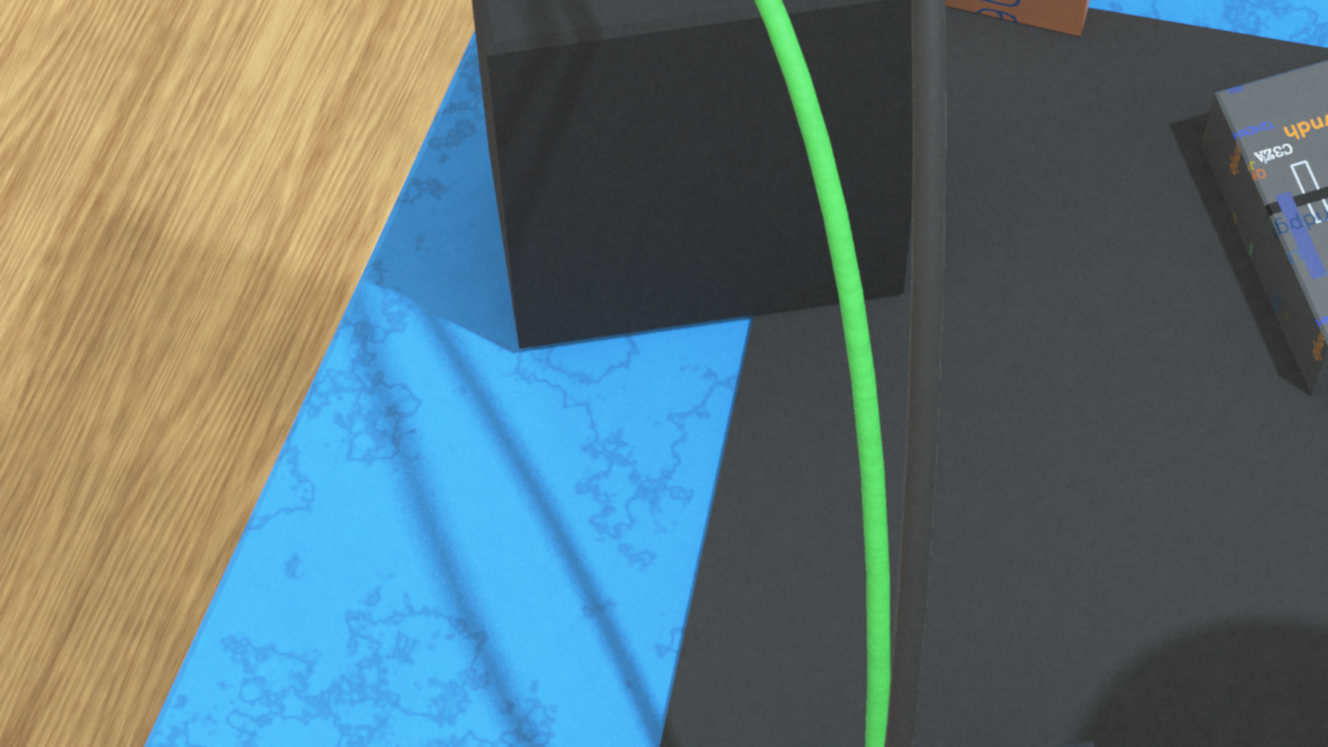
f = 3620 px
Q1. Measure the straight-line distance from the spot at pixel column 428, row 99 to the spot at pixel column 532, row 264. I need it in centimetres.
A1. 99.5 centimeters

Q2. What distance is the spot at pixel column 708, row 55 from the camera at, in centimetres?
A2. 78.3 centimeters

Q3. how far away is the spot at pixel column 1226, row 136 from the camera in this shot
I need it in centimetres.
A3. 89.8 centimeters

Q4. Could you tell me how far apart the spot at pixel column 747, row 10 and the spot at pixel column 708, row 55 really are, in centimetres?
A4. 1.7 centimeters

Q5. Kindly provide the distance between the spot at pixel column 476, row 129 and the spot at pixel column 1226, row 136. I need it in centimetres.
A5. 19.1 centimeters

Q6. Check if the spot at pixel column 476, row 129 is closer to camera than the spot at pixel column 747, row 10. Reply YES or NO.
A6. NO

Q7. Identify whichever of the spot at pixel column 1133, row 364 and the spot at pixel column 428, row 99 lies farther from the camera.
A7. the spot at pixel column 428, row 99

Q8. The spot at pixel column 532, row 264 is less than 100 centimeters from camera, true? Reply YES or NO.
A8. YES

